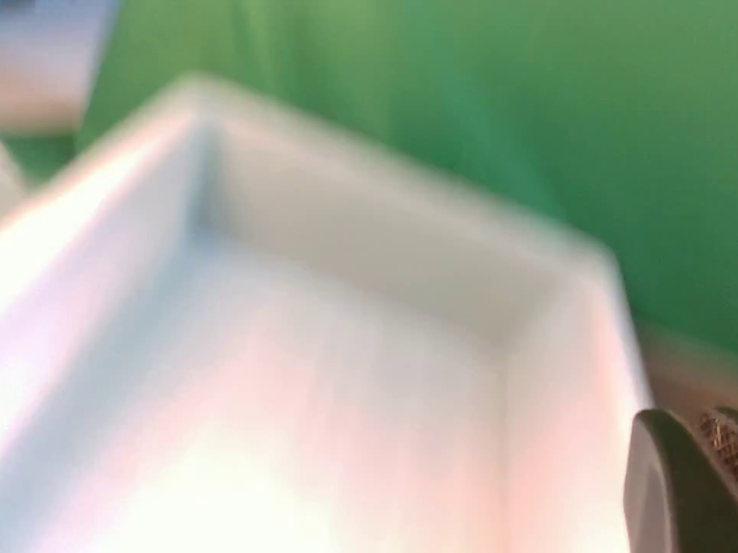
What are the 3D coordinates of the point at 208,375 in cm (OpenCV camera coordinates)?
(-10.6, 6.6, 47.0)

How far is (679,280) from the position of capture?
0.60 metres

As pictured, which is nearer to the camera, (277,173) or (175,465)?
(175,465)

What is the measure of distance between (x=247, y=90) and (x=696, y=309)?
1.441 ft

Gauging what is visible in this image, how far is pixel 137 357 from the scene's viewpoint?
0.47m

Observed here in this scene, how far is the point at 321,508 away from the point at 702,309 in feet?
1.31

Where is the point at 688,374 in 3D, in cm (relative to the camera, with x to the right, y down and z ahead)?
(31.0, 9.5, 65.5)

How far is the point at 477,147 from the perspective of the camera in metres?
0.57

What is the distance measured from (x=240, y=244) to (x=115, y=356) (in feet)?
0.50

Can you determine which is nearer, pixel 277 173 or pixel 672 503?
pixel 672 503

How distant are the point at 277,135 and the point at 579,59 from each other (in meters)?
0.23

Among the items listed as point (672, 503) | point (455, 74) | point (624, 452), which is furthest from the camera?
point (455, 74)

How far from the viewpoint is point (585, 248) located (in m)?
0.60

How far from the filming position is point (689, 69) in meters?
0.49

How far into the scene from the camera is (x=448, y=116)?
0.55 meters

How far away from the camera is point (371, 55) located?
0.53 metres

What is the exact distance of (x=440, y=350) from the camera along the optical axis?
56.7 centimetres

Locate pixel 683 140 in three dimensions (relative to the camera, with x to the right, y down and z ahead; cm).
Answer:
(24.3, -10.6, 52.5)

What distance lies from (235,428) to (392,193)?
213 mm

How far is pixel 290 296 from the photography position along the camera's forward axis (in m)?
0.55

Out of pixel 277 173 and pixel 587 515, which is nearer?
pixel 587 515

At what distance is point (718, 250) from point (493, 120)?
0.23 metres

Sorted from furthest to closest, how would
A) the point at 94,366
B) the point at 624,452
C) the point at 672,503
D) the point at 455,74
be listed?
the point at 455,74 > the point at 94,366 > the point at 624,452 > the point at 672,503
